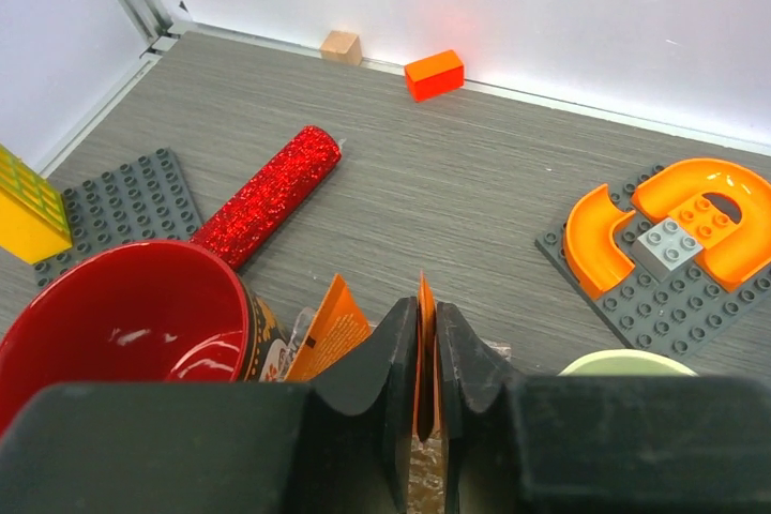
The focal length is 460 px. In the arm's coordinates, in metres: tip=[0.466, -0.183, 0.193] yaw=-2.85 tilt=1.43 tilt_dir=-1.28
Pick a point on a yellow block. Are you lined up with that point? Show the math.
Yellow block: pixel (20, 203)
Where the gripper would land if lowered vertically: (422, 315)
Error right in the image ~ -0.284 m
Error up in the image ~ 0.139 m
Image right, in the arm's axes = (cos(yaw), sin(yaw)) = (cos(-2.85), sin(-2.85)) = (-0.958, -0.287)
Image up, in the arm's axes = (-sin(yaw), cos(yaw)) = (0.287, -0.958)
Move = error right * image right + error up * image up = -0.284 * (-0.958, -0.287) + 0.139 * (0.287, -0.958) = (0.312, -0.052) m
New position = tip + move = (0.466, -0.183) + (0.312, -0.052) = (0.778, -0.235) m
Distance to move = sqrt(0.312**2 + (-0.052)**2) = 0.316 m
Lined up (within 0.02 m)? 0.316 >= 0.02, so no
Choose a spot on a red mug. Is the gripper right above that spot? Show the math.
Red mug: pixel (150, 315)
Where the gripper would land if lowered vertically: (422, 315)
Error right in the image ~ -0.146 m
Error up in the image ~ 0.040 m
Image right, in the arm's axes = (cos(yaw), sin(yaw)) = (cos(-2.85), sin(-2.85)) = (-0.958, -0.287)
Image up, in the arm's axes = (-sin(yaw), cos(yaw)) = (0.287, -0.958)
Move = error right * image right + error up * image up = -0.146 * (-0.958, -0.287) + 0.040 * (0.287, -0.958) = (0.151, 0.004) m
New position = tip + move = (0.466, -0.183) + (0.151, 0.004) = (0.617, -0.179) m
Distance to move = sqrt(0.151**2 + 0.004**2) = 0.151 m
Lined up (within 0.02 m)? 0.151 >= 0.02, so no
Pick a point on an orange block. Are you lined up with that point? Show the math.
Orange block: pixel (434, 75)
Where the gripper would land if lowered vertically: (422, 315)
Error right in the image ~ 0.005 m
Error up in the image ~ 0.299 m
Image right, in the arm's axes = (cos(yaw), sin(yaw)) = (cos(-2.85), sin(-2.85)) = (-0.958, -0.287)
Image up, in the arm's axes = (-sin(yaw), cos(yaw)) = (0.287, -0.958)
Move = error right * image right + error up * image up = 0.005 * (-0.958, -0.287) + 0.299 * (0.287, -0.958) = (0.081, -0.288) m
New position = tip + move = (0.466, -0.183) + (0.081, -0.288) = (0.547, -0.471) m
Distance to move = sqrt(0.081**2 + (-0.288)**2) = 0.299 m
Lined up (within 0.02 m)? 0.299 >= 0.02, so no
